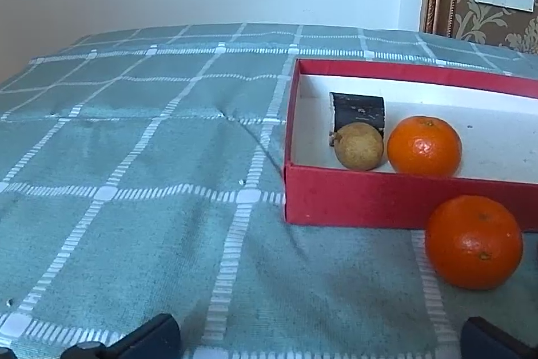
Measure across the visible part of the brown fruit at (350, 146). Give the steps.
True span ≈ 2.9 cm
Edge pixels: (333, 146), (383, 146)
Span in pixels = 383 - 333 = 50 px
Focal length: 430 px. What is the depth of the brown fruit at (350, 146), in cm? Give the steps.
Depth = focal length · true span / span in pixels = 430 · 2.9 / 50 = 24.9 cm
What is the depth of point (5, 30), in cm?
64.0
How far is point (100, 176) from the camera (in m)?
0.240
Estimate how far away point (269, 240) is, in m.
0.200
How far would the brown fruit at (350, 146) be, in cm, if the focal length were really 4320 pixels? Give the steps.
Depth = focal length · true span / span in pixels = 4320 · 2.9 / 50 = 250.6 cm
